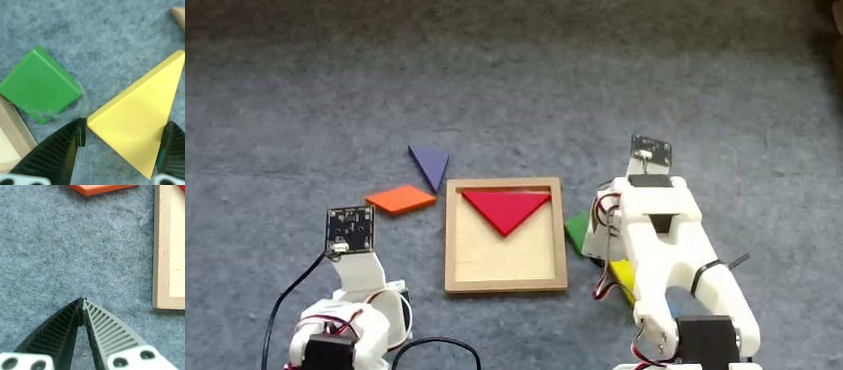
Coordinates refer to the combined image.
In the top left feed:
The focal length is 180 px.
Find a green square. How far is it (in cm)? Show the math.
Pixel: (38, 85)
Edges: (16, 66), (63, 110)
Size in pixels = √((63 - 16)² + (110 - 66)²) = 64 px
True size ≈ 3.4 cm
Distance = focal length × true size / size in pixels = 180 × 3.4 / 64 = 9.6 cm
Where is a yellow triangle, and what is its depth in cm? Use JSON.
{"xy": [140, 125], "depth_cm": 10.9}
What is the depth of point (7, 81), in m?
0.098
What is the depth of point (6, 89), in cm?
10.0
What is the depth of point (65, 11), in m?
0.090
